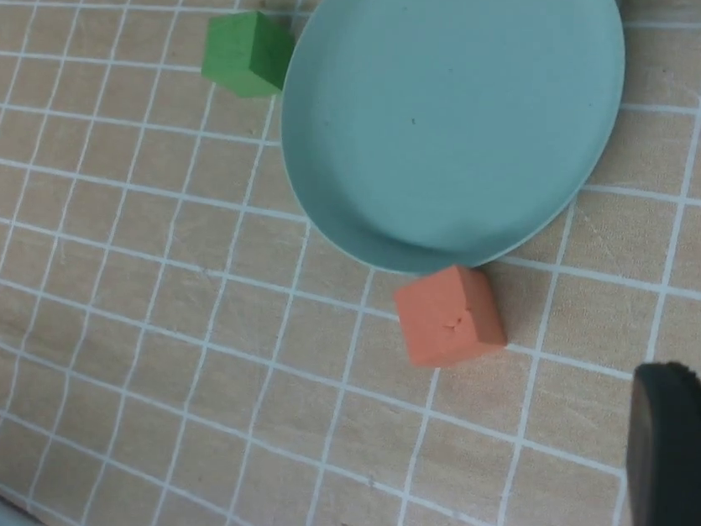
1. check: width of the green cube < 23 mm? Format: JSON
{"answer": false}
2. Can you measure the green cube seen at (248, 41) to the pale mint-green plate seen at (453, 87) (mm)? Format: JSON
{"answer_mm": 123}
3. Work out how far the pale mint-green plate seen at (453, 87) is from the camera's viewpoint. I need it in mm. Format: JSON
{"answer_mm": 399}
